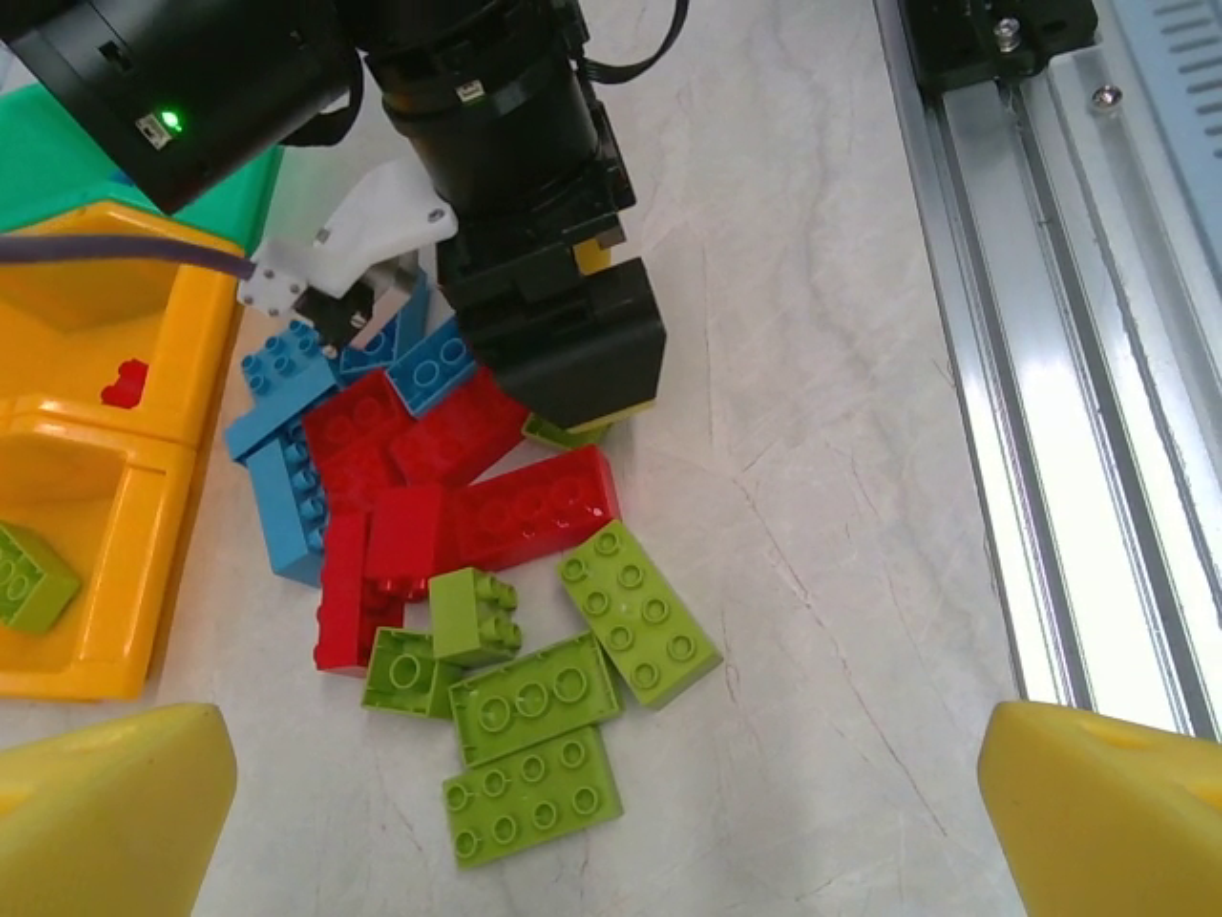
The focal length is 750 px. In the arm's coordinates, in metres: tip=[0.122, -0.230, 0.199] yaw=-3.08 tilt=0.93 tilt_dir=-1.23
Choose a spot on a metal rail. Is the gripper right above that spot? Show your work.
Metal rail: pixel (1070, 383)
Spot straight below the gripper: (792, 777)
Gap right in the image ~ 0.113 m
Gap up in the image ~ 0.129 m
Image right, in the arm's axes = (cos(yaw), sin(yaw)) = (cos(-3.08), sin(-3.08)) = (-0.998, -0.062)
Image up, in the arm's axes = (-sin(yaw), cos(yaw)) = (0.062, -0.998)
Move = gap right * image right + gap up * image up = 0.113 * (-0.998, -0.062) + 0.129 * (0.062, -0.998) = (-0.105, -0.136) m
Goal = tip + move = (0.122, -0.230) + (-0.105, -0.136) = (0.017, -0.366) m
Distance to move = sqrt((-0.105)**2 + (-0.136)**2) = 0.172 m
Lined up (within 0.02 m)? 0.172 >= 0.02, so no
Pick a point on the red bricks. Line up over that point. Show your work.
Red bricks: pixel (480, 505)
Spot straight below the gripper: (792, 777)
Gap right in the image ~ -0.112 m
Gap up in the image ~ 0.104 m
Image right, in the arm's axes = (cos(yaw), sin(yaw)) = (cos(-3.08), sin(-3.08)) = (-0.998, -0.062)
Image up, in the arm's axes = (-sin(yaw), cos(yaw)) = (0.062, -0.998)
Move = gap right * image right + gap up * image up = -0.112 * (-0.998, -0.062) + 0.104 * (0.062, -0.998) = (0.118, -0.097) m
Goal = tip + move = (0.122, -0.230) + (0.118, -0.097) = (0.240, -0.327) m
Distance to move = sqrt(0.118**2 + (-0.097)**2) = 0.153 m
Lined up already (within 0.02 m)? 0.153 >= 0.02, so no
